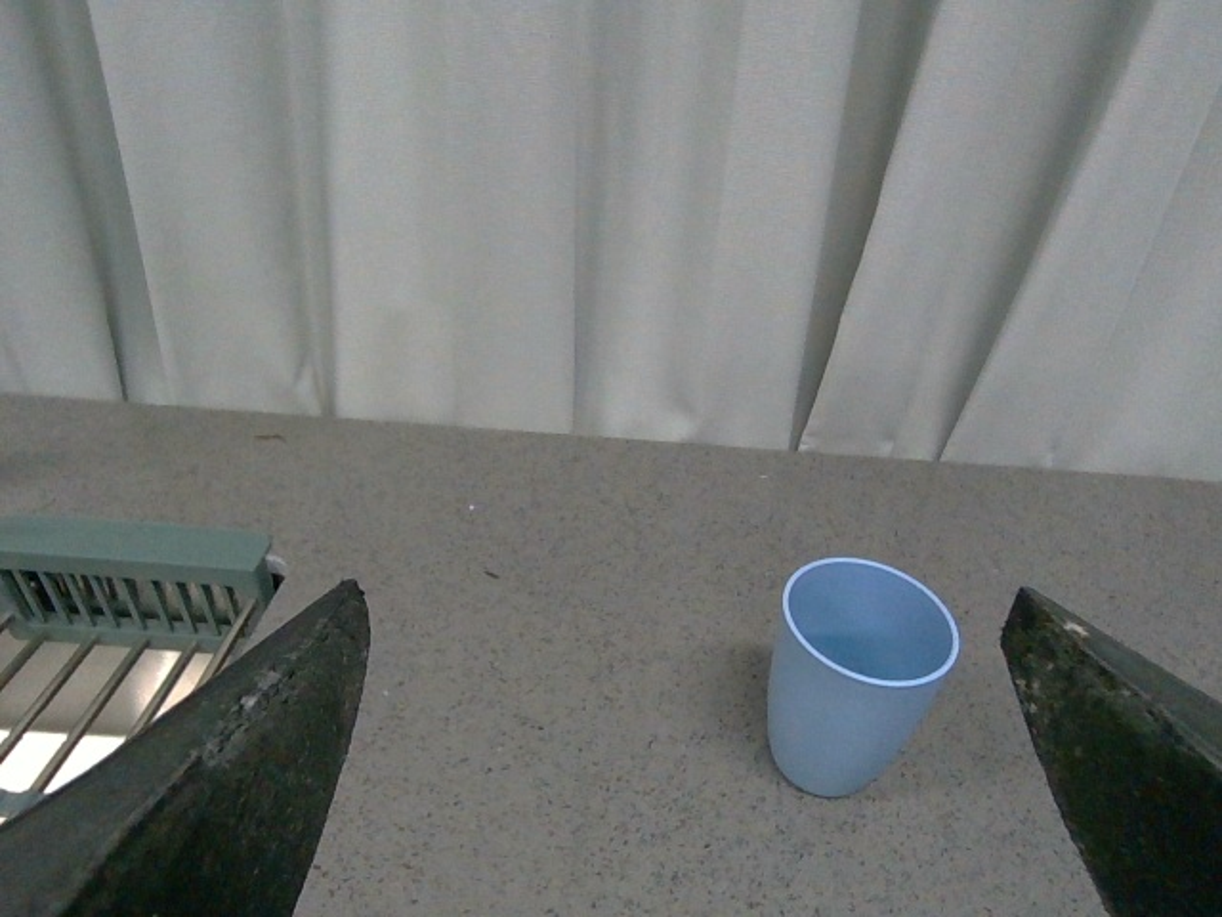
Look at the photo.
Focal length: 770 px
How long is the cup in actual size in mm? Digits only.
116
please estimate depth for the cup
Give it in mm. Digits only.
393
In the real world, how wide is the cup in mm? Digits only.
72
